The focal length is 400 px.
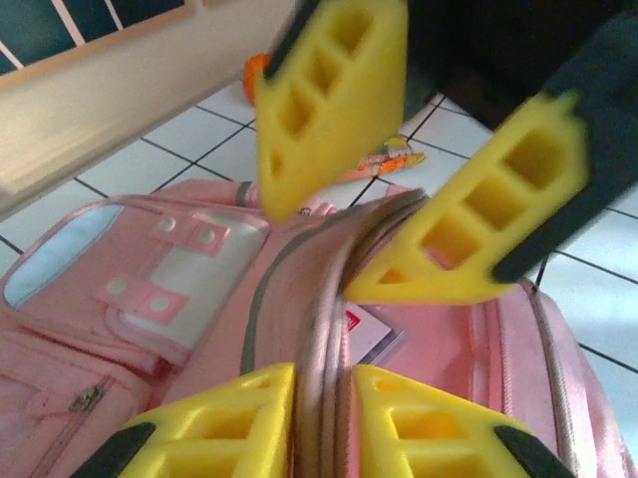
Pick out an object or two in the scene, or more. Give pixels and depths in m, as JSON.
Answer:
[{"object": "colourful packet", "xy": [389, 160], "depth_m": 0.458}]

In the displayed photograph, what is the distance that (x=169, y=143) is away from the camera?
0.513m

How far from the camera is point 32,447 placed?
8.02 inches

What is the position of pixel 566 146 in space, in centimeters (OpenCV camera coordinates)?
(4.8, -1.8, 7.6)

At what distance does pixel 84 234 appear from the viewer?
30.2 cm

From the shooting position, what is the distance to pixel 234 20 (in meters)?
0.626

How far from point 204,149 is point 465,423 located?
494 mm

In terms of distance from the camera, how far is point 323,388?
0.087m

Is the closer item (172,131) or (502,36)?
(502,36)

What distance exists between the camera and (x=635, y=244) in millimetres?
406

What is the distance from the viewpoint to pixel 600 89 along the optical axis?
0.073 metres

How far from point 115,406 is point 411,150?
0.394m

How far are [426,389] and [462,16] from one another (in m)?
0.100

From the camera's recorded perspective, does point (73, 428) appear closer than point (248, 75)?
Yes

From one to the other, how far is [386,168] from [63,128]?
386 millimetres

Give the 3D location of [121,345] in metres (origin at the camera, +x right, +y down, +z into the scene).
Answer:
(-0.122, 0.065, 0.244)

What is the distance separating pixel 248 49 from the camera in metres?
0.674

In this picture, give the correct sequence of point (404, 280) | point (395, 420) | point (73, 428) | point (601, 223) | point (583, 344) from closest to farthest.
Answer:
point (395, 420) < point (404, 280) < point (73, 428) < point (583, 344) < point (601, 223)
